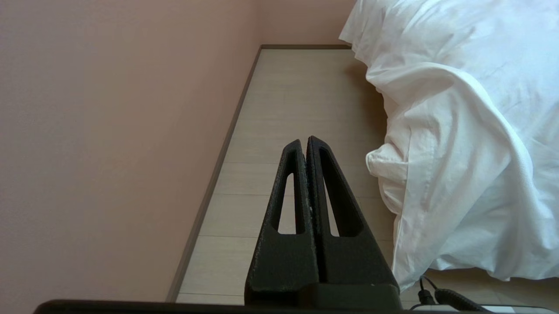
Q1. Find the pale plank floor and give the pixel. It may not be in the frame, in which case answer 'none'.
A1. x=279, y=131

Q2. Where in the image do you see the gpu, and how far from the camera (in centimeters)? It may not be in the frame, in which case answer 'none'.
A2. none

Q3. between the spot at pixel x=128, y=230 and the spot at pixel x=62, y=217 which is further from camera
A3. the spot at pixel x=128, y=230

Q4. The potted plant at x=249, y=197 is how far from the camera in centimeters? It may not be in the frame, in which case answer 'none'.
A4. none

